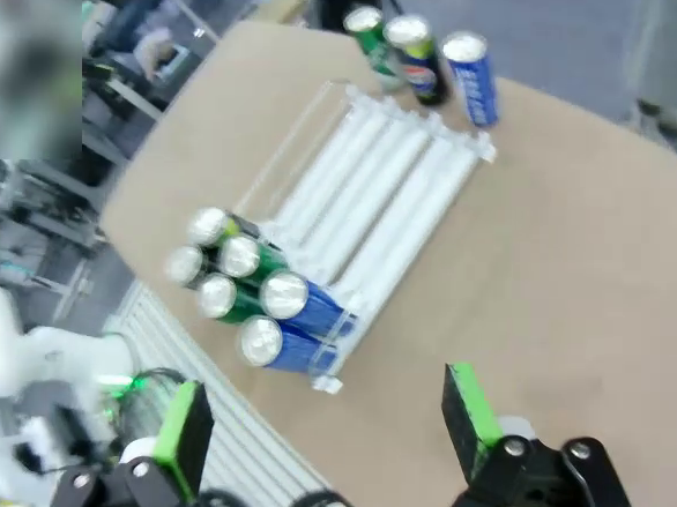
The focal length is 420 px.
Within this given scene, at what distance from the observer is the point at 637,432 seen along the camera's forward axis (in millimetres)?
341

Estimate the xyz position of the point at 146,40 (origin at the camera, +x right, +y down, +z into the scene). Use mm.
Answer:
(-956, -1065, 1763)

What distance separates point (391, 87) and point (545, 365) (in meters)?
0.45

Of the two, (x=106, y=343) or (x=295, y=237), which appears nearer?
(x=295, y=237)

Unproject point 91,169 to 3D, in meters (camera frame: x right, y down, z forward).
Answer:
(-1.528, -0.536, 2.275)

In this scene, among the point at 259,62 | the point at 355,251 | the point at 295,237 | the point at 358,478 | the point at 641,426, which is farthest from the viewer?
the point at 259,62

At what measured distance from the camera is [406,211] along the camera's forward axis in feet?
1.77

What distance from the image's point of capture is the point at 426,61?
0.50 metres

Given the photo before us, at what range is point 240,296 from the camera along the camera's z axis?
459 mm

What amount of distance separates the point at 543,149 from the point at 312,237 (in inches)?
13.24

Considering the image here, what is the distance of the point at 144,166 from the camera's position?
85.6 centimetres

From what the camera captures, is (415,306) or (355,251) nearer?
(415,306)

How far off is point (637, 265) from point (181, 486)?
0.49 m

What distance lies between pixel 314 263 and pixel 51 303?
8.865ft

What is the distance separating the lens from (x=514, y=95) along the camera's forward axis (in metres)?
0.53

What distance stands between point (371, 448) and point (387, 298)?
7.33 inches

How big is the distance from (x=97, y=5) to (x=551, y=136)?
2160 mm

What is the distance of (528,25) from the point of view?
1566mm

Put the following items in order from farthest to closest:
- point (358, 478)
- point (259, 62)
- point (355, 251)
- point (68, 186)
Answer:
point (68, 186) > point (259, 62) > point (355, 251) > point (358, 478)

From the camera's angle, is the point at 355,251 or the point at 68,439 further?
the point at 68,439

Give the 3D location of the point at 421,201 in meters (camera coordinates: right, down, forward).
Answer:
(0.107, -0.068, 0.537)

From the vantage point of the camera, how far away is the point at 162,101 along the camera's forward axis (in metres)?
2.07

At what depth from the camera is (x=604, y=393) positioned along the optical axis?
373 mm
